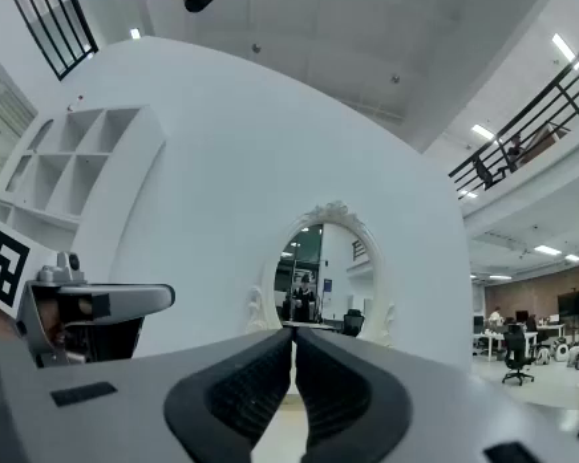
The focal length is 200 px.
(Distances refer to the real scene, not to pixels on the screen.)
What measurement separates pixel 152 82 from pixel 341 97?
4.192 meters

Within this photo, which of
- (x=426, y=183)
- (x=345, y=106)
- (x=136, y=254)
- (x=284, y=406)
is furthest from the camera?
(x=345, y=106)

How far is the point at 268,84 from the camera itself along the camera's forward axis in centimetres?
125.2

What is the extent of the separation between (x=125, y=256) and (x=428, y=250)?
4.886ft

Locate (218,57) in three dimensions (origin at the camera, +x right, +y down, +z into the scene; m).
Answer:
(-0.612, -1.459, 1.334)

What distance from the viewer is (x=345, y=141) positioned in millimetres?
1103

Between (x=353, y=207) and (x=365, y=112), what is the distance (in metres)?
4.590

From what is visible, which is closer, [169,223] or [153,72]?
[169,223]

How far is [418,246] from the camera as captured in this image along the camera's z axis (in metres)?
0.917

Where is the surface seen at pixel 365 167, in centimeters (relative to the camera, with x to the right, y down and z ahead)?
(41.9, -35.4, 103.4)

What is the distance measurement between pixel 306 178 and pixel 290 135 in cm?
30.2

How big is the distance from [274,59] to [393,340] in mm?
4924

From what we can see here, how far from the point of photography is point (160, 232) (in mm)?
835

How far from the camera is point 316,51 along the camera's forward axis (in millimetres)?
3141

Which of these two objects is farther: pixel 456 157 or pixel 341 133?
pixel 456 157

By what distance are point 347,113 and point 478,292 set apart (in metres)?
6.468

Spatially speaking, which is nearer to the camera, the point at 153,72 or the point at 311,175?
the point at 311,175

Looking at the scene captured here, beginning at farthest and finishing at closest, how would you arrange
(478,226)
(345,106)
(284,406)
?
(478,226)
(345,106)
(284,406)

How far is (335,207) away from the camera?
89.2cm

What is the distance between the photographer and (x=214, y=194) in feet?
3.017

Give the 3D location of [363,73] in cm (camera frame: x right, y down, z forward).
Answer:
(149.6, -330.4, 338.3)

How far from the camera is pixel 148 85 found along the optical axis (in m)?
1.129

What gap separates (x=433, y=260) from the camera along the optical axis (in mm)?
907
